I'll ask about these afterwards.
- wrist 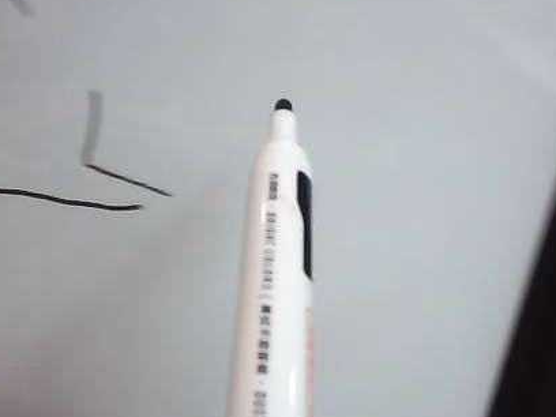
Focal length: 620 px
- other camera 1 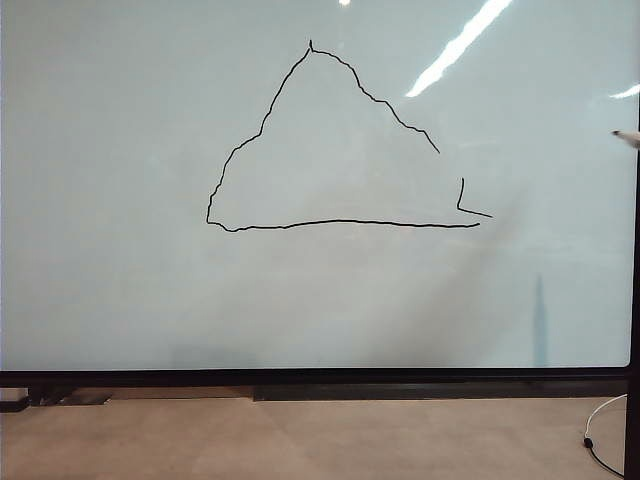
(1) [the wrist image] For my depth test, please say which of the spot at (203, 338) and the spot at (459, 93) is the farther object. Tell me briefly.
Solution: the spot at (203, 338)
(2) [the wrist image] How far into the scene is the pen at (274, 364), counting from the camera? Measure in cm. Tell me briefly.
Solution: I'd say 9.8 cm.
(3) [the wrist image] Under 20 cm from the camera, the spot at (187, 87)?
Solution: no
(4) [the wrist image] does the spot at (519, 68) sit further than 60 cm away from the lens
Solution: no
